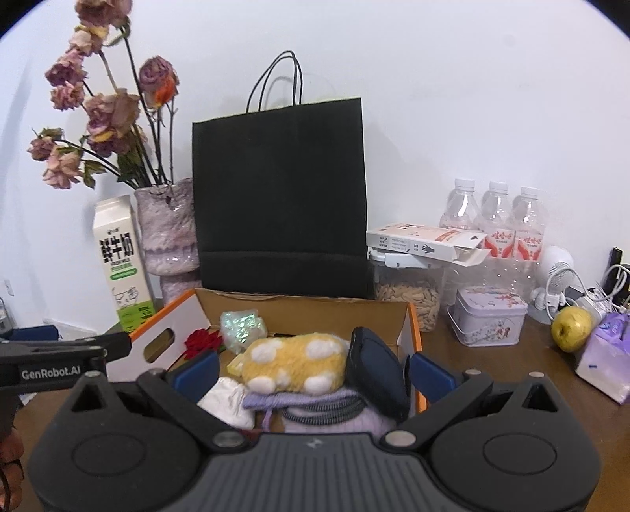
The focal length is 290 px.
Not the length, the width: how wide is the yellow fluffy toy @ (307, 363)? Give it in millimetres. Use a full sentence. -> Width-wise, the yellow fluffy toy @ (307, 363) comes in at 52 millimetres.
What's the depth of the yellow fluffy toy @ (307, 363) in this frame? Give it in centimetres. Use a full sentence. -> In this image, the depth of the yellow fluffy toy @ (307, 363) is roughly 25.1 centimetres.
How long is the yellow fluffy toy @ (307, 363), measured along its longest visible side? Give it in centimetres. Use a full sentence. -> The estimated length of the yellow fluffy toy @ (307, 363) is 9.4 centimetres.
